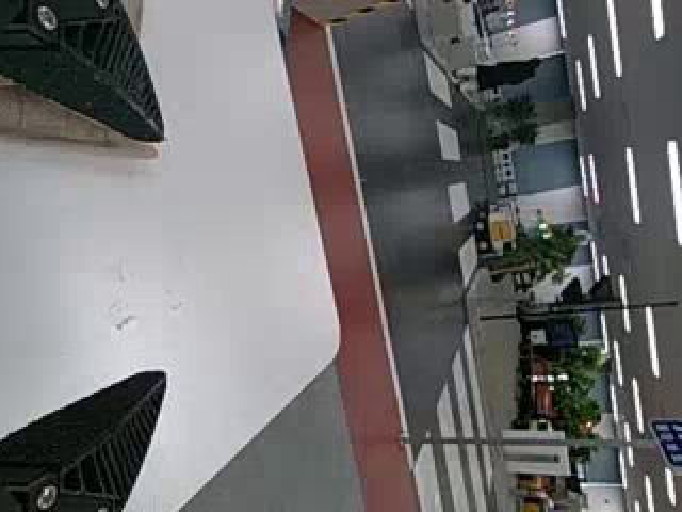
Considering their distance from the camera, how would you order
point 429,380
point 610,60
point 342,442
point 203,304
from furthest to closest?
point 610,60, point 429,380, point 342,442, point 203,304

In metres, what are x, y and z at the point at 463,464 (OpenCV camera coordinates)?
(1.328, 2.255, 4.989)

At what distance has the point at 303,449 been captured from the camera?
2.03m

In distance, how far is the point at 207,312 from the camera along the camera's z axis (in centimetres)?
39.4

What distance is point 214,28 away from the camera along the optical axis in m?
0.46

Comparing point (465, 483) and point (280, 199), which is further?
point (465, 483)

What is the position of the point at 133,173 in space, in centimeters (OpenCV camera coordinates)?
(-15.4, -6.1, 34.2)

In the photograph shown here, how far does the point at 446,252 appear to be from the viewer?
5871mm

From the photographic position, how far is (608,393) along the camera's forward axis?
11.68m

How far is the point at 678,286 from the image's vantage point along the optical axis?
5.96m

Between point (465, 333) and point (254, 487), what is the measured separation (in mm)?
5061

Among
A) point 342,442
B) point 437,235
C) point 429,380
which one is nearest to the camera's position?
point 342,442

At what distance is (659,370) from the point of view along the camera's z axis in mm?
7466

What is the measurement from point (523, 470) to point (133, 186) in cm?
763.2

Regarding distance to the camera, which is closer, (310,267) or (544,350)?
(310,267)

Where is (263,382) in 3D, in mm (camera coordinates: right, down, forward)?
(-75, 122, 448)

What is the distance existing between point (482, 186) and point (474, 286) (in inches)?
179.08

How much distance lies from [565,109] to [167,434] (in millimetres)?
14974

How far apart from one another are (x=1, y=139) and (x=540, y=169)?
15.40m

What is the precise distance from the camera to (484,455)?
613.7 centimetres

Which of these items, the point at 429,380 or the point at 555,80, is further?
the point at 555,80

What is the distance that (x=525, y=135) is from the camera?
13679mm

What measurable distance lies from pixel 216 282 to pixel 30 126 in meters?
0.18
